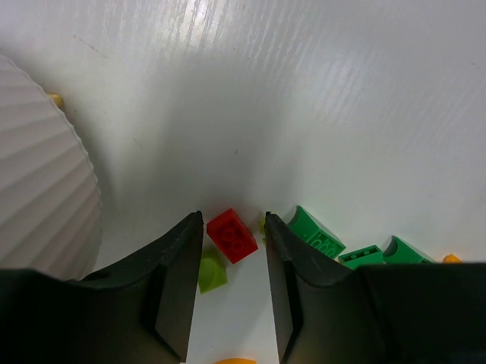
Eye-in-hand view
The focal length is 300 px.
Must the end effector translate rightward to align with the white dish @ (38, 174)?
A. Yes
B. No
B
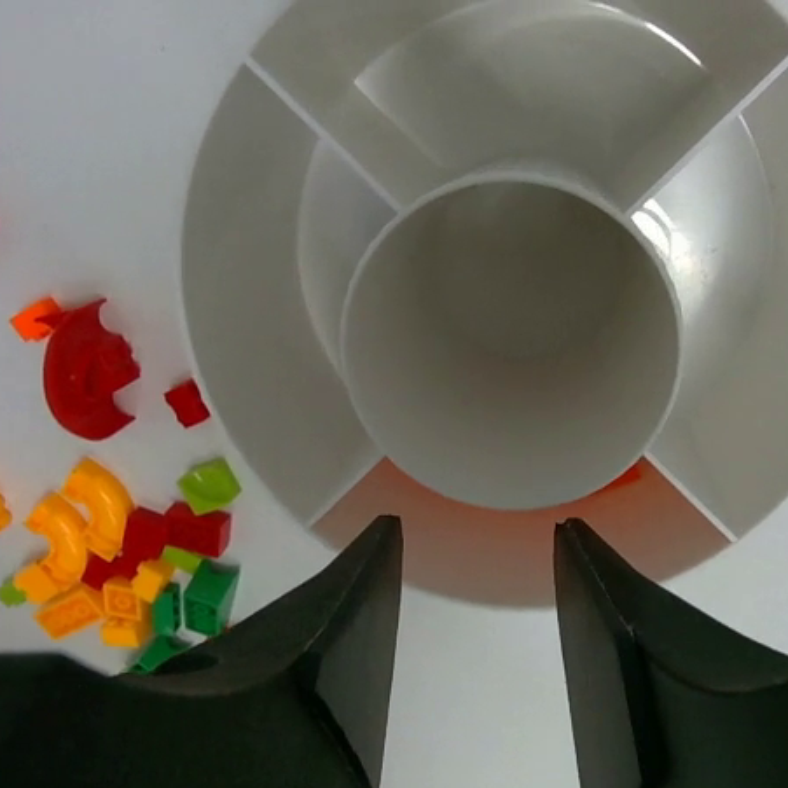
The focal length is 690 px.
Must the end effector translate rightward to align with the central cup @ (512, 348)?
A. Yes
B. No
A
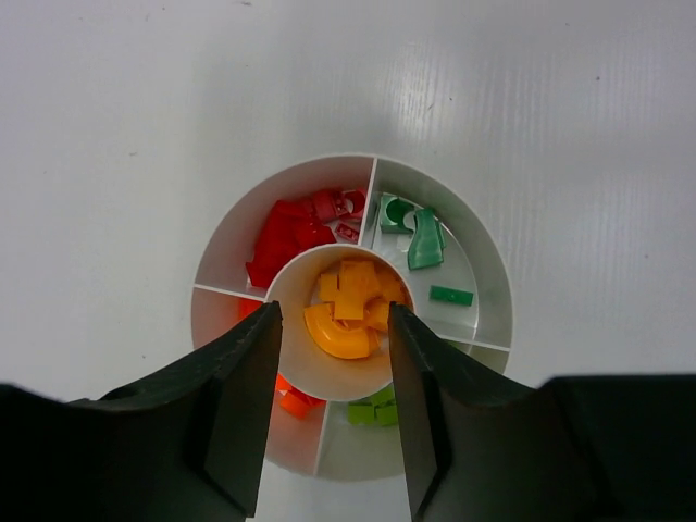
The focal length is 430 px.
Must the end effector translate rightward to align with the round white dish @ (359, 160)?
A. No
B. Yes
B
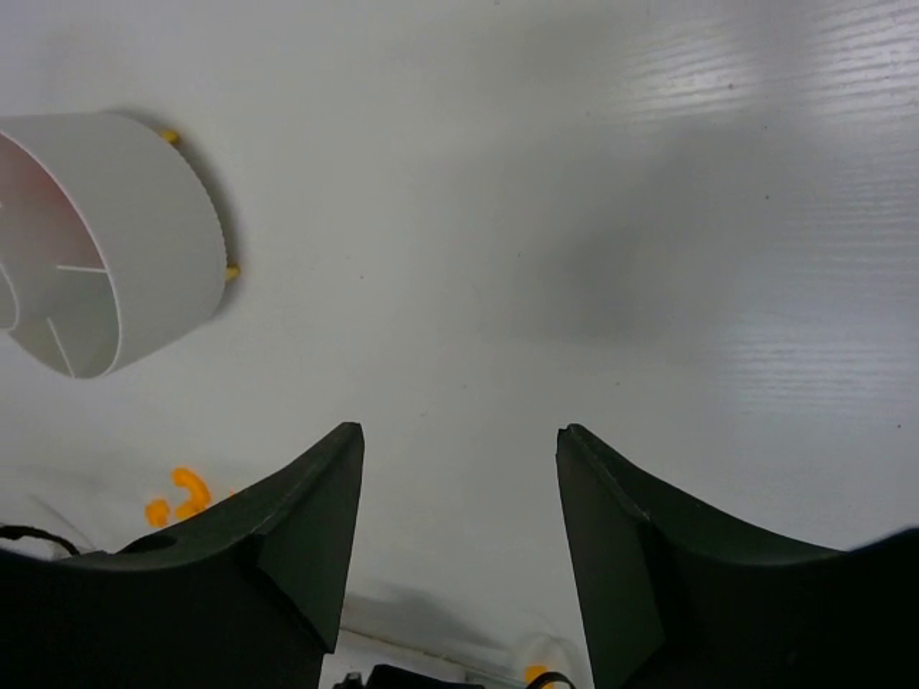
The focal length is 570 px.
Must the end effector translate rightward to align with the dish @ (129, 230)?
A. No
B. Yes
A
